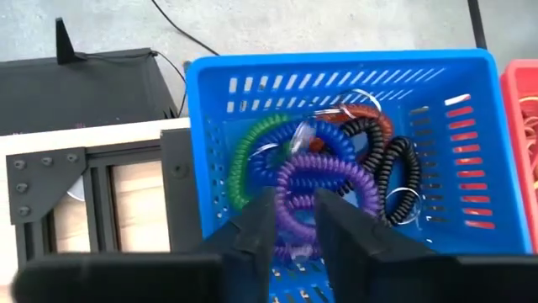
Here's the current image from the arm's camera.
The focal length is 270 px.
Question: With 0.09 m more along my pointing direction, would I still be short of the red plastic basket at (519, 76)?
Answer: nope

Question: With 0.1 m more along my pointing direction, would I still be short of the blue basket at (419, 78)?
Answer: nope

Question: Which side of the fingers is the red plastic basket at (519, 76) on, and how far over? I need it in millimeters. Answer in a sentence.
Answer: The left-right offset of the red plastic basket at (519, 76) with respect to the end effector is 128 mm right.

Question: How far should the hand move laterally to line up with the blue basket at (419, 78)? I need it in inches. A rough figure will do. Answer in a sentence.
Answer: The side-to-side move that centers the gripper on the blue basket at (419, 78) is 3 in right.

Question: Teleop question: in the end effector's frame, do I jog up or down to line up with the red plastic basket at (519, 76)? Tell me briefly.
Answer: Shift up.

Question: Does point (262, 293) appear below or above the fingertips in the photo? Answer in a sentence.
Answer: In the photo, point (262, 293) is below the fingertips.

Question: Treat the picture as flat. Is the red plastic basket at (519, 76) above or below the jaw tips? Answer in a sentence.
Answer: In the picture, the red plastic basket at (519, 76) is above the jaw tips.

